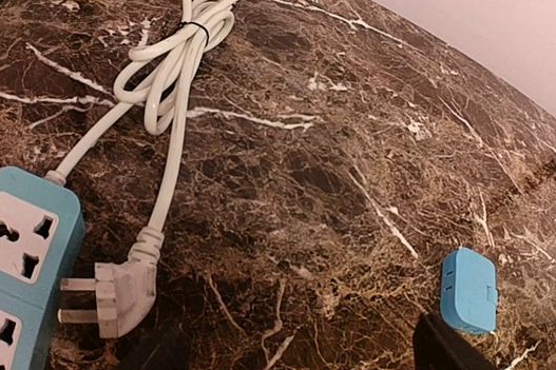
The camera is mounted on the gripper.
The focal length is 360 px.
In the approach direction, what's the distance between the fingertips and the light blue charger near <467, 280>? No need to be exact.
Looking down the gripper's axis, the fingertips are behind the light blue charger near <467, 280> by 12 centimeters.
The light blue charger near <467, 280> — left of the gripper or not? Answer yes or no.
no
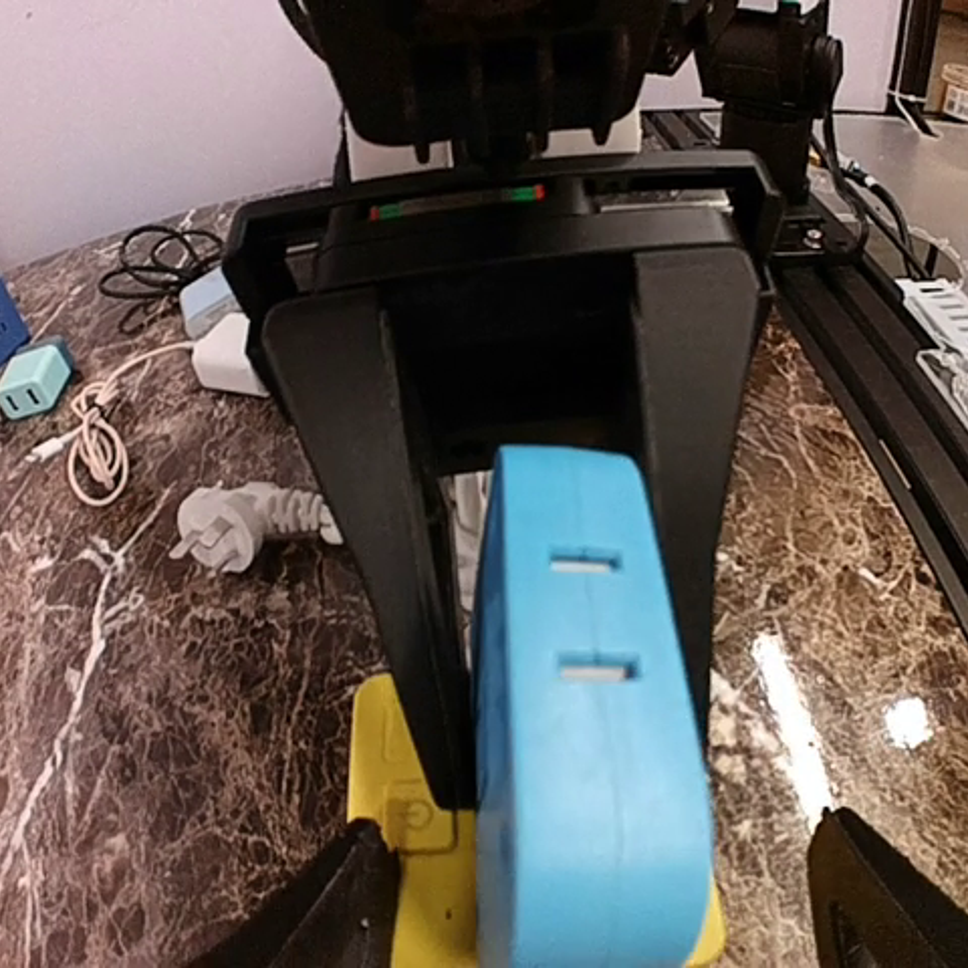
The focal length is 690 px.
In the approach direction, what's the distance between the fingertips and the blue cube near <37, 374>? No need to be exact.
Looking down the gripper's axis, the fingertips are behind the blue cube near <37, 374> by 25 centimeters.
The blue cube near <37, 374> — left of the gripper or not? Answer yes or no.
yes
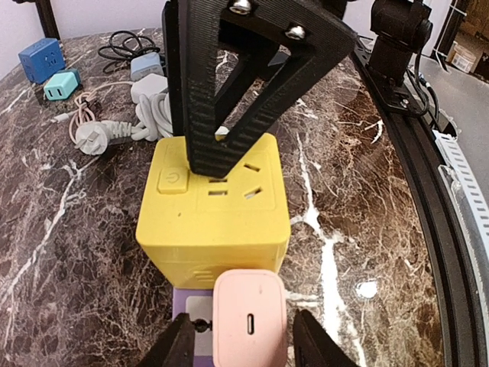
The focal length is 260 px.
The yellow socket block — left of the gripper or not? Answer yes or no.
yes
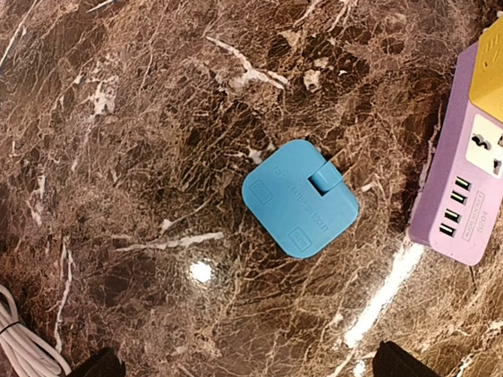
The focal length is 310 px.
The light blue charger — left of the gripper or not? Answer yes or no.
no
